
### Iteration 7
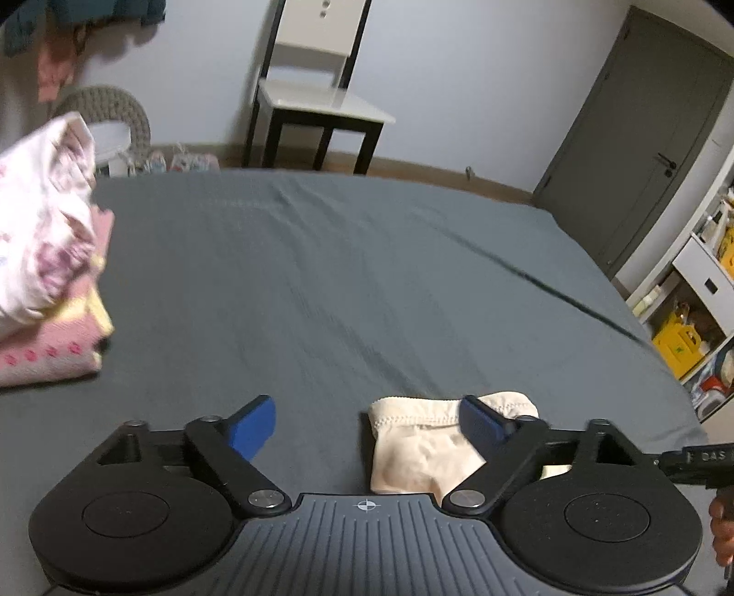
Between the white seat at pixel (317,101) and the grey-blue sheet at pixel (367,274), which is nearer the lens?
grey-blue sheet
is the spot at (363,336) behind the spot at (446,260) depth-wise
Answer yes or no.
no
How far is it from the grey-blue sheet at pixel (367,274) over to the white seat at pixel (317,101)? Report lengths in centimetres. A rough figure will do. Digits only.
93
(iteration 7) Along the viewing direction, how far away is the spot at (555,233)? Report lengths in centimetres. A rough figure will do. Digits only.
59
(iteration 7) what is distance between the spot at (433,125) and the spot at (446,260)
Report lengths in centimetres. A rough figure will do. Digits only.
155

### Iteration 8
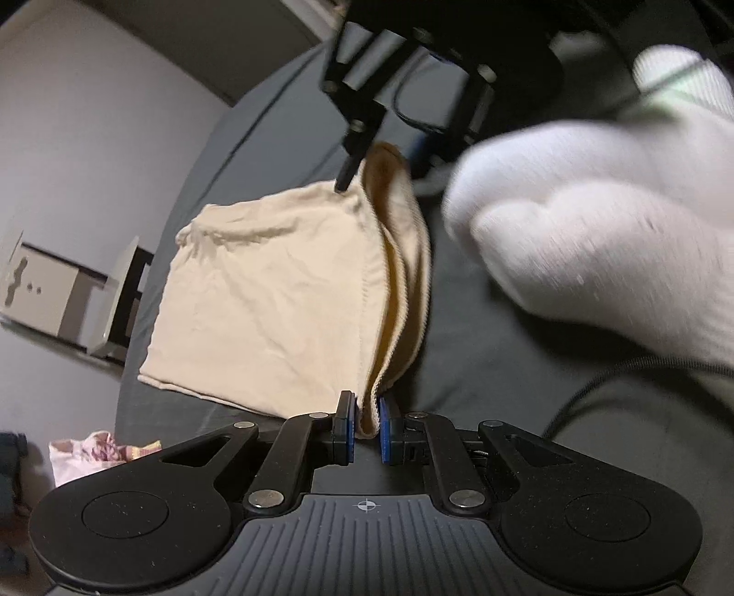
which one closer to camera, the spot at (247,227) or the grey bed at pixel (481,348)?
grey bed at pixel (481,348)
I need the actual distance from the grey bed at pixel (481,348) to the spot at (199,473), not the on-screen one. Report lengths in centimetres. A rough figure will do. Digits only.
15
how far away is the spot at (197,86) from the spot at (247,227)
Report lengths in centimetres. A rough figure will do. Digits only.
257
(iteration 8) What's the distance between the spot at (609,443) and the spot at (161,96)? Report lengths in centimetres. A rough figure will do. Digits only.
264

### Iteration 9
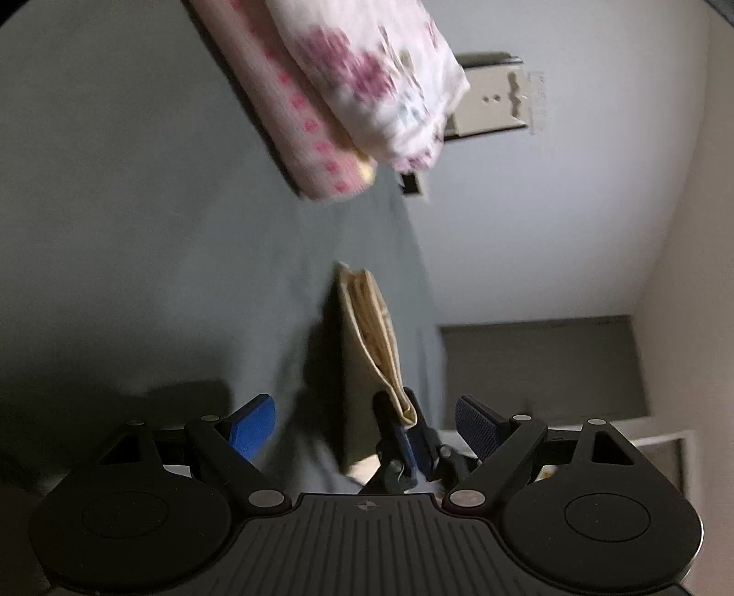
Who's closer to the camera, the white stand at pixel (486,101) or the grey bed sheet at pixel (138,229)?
grey bed sheet
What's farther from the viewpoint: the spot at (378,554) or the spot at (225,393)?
spot at (225,393)
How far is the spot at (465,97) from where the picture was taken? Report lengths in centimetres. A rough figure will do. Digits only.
117
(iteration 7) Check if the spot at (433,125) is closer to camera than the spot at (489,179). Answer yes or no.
yes

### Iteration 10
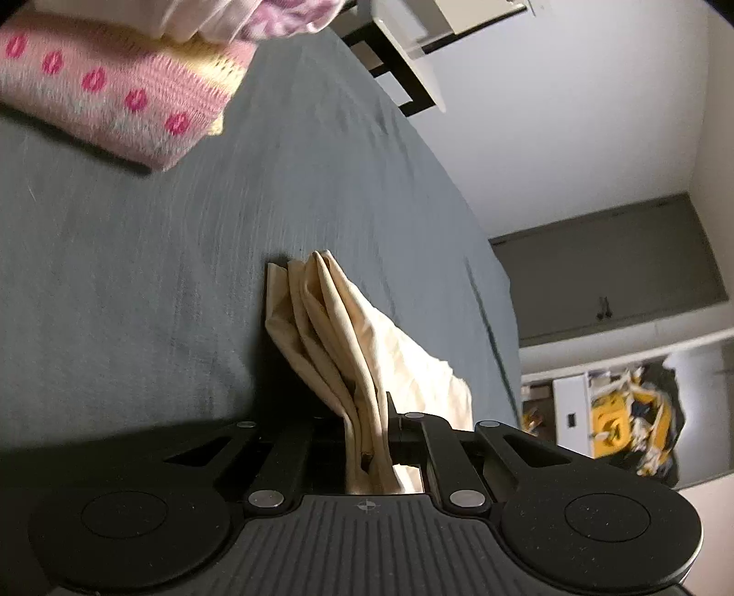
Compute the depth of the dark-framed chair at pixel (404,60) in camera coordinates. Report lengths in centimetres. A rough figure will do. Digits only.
76

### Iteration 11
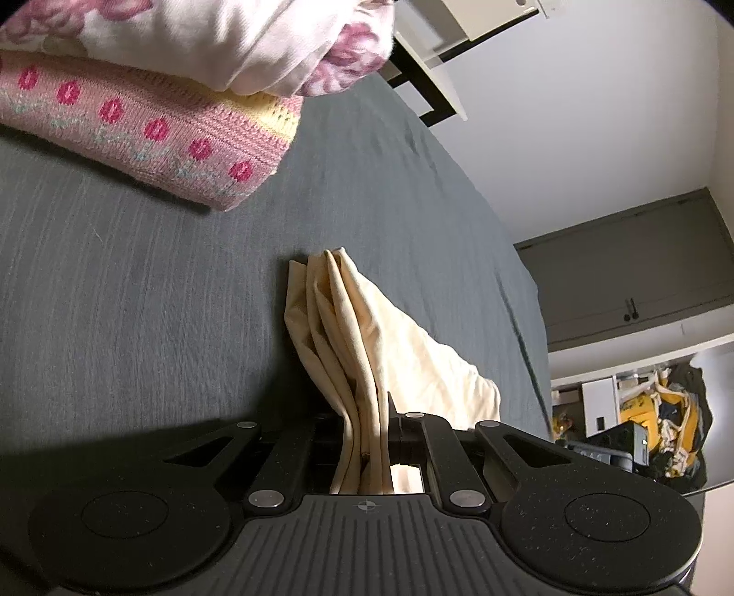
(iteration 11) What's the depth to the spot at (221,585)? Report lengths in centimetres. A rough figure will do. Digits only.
4
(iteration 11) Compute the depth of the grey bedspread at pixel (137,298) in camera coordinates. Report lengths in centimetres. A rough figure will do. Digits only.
7
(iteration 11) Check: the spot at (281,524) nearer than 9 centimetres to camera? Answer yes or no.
yes
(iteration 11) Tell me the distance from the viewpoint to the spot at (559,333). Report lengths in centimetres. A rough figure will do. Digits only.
219
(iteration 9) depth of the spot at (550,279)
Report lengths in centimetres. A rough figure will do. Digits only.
216
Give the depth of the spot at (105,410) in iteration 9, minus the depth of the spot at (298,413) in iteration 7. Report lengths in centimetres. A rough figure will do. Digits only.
-12
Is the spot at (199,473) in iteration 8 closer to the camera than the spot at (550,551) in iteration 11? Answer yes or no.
no
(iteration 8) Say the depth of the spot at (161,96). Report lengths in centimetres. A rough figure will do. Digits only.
165
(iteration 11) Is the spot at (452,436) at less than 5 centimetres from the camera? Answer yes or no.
no
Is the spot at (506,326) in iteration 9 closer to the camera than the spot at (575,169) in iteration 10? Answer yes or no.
no
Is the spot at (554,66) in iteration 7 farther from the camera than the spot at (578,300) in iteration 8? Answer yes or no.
yes
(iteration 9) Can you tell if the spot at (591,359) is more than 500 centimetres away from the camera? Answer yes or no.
no
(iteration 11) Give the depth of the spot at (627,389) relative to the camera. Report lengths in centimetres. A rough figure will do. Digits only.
164
